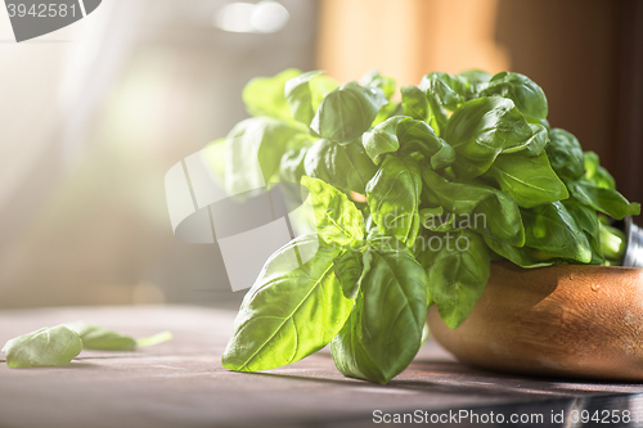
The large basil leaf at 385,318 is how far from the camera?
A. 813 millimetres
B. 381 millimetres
B
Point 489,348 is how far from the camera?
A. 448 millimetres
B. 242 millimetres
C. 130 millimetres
A
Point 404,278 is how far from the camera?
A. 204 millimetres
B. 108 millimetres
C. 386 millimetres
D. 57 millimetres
C
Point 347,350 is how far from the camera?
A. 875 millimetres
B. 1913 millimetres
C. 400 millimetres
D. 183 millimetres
C
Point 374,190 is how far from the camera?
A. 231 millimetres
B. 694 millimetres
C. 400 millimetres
C
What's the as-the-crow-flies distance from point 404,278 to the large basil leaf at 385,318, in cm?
2.1 centimetres
